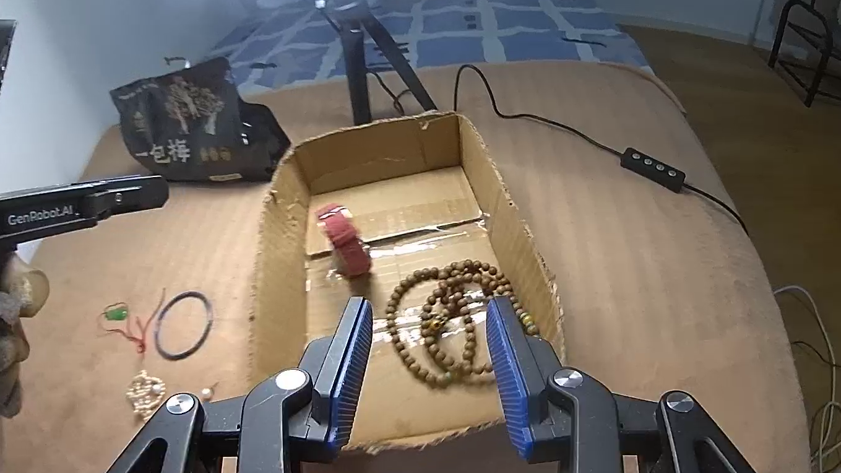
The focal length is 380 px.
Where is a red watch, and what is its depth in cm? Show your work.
Position in the image: (332, 217)
Edges: (328, 205), (360, 275)
Apparent size = sqrt((360 - 328)^2 + (275 - 205)^2) = 77 px
True size: about 5.4 cm
Distance from the camera = focal length * true size / apparent size = 380 * 5.4 / 77 = 26.6 cm
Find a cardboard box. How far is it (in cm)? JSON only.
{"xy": [421, 186], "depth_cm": 35.3}
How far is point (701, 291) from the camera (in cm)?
24.1
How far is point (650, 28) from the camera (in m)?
1.348
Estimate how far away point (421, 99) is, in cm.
38.7
